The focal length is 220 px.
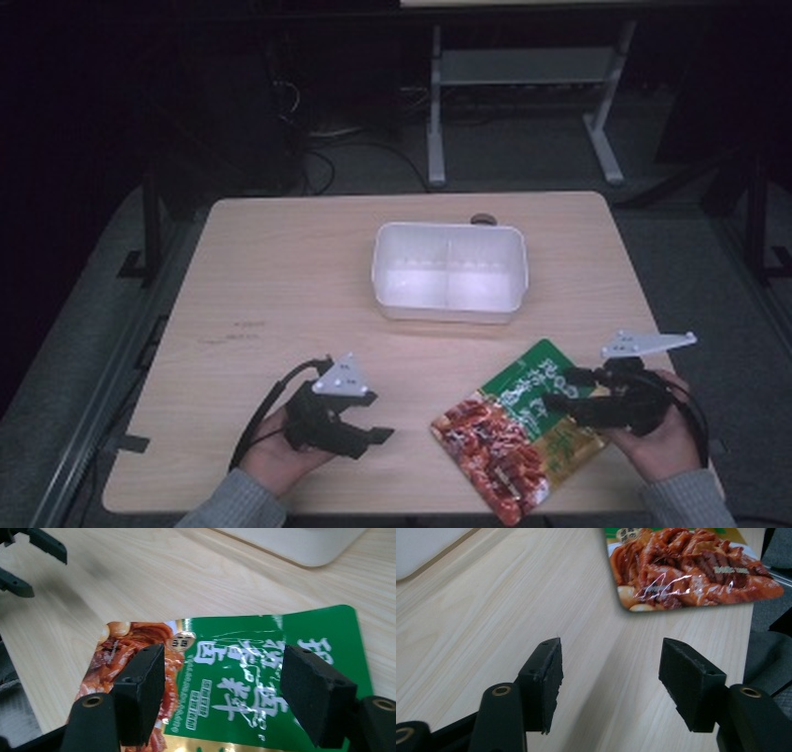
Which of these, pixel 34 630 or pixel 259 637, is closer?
pixel 259 637

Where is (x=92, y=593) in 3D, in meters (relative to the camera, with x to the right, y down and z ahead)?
(-0.138, -0.061, 0.289)

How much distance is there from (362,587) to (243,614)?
0.339 ft

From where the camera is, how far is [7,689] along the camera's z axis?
29.6cm

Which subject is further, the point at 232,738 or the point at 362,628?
the point at 362,628

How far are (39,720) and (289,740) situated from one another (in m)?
0.22

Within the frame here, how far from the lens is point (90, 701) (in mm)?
66

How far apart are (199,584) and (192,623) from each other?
62 mm

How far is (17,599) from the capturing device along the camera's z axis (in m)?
0.33

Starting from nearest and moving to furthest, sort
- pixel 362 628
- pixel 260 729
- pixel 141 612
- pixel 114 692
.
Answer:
pixel 114 692, pixel 260 729, pixel 362 628, pixel 141 612

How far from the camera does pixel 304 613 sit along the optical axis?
0.583 ft

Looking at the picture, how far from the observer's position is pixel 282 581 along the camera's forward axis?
0.21 meters

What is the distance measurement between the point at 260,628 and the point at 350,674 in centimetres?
7.1

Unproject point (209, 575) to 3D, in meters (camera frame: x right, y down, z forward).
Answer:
(0.013, -0.073, 0.246)

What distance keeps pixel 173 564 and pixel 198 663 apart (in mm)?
151

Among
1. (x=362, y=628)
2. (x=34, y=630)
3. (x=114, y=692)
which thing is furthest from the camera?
(x=34, y=630)

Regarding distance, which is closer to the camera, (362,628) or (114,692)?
(114,692)

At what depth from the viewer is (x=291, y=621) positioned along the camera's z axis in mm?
178

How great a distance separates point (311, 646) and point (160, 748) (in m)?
0.13

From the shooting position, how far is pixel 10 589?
21.3 centimetres

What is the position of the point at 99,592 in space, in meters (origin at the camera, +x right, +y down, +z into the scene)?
(-0.127, -0.062, 0.286)

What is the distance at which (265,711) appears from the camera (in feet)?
0.48

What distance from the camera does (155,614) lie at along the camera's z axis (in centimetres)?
23.7
